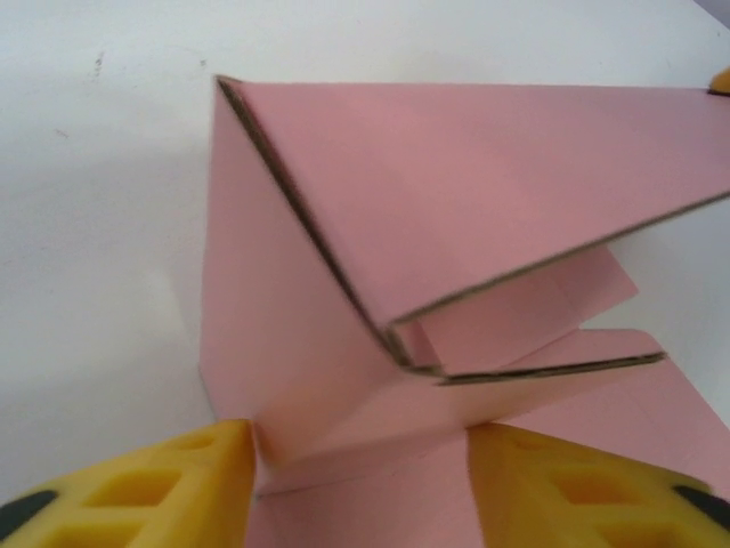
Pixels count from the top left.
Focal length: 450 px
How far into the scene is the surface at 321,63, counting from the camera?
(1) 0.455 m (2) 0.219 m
2
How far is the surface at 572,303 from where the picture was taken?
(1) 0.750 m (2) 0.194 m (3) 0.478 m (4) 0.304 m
2
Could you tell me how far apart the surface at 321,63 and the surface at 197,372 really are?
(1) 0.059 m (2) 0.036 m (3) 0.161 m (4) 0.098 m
3
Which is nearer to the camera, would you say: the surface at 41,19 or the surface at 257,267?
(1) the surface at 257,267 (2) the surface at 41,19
1
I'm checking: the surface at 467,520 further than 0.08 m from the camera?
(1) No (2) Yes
2
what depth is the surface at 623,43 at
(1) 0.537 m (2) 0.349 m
2
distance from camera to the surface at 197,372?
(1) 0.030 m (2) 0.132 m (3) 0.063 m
2
